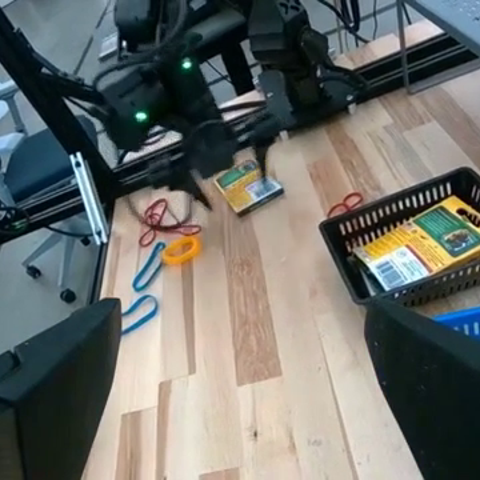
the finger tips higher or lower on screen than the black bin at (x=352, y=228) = Lower
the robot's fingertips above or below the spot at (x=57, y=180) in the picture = Below
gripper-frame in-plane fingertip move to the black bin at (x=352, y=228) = Right by 5.7 inches and down by 3.5 inches
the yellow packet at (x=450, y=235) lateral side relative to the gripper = Right
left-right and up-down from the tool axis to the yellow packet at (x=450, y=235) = Right by 8.6 inches and down by 3.2 inches
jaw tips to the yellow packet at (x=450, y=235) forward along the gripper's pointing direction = 11.2 inches
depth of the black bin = 17.7 inches
